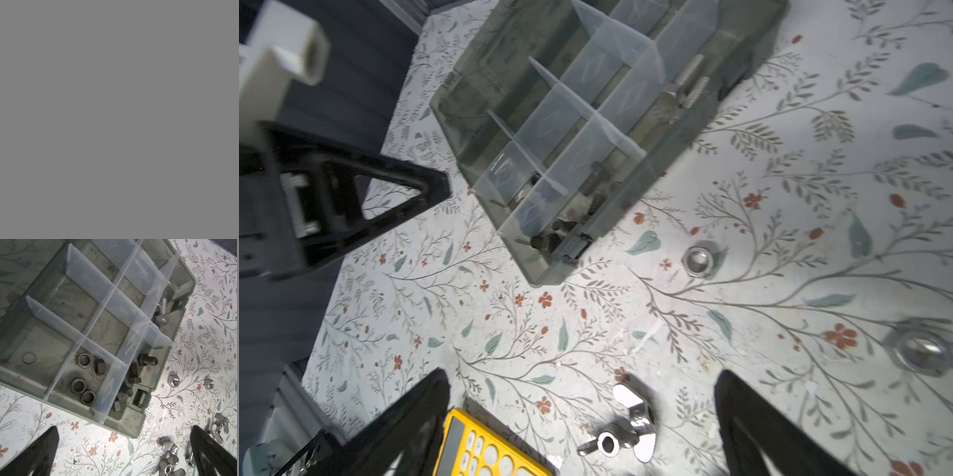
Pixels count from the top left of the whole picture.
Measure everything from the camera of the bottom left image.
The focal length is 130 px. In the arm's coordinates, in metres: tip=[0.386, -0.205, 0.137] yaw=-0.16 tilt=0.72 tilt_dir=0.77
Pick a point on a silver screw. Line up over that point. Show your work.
Silver screw: at (163, 310)
Spot straight below the gripper: (87, 402)
Offset right in the picture: about 0.142 m
Offset up in the picture: about 0.153 m
Picture right, in the arm's axes = (cos(yaw), sin(yaw)) = (cos(-0.16), sin(-0.16)) = (0.987, -0.159)
Picture up, in the arm's axes = (-sin(yaw), cos(yaw)) = (0.159, 0.987)
Move = offset right * picture right + offset up * picture up = 0.142 * (0.987, -0.159) + 0.153 * (0.159, 0.987) = (0.164, 0.128) m
New position = tip + move = (0.386, -0.205) + (0.164, 0.128) = (0.550, -0.077) m
Distance to move = sqrt(0.164^2 + 0.128^2) = 0.208 m
Lined up to begin with (within 0.02 m)? 0.208 >= 0.02, so no
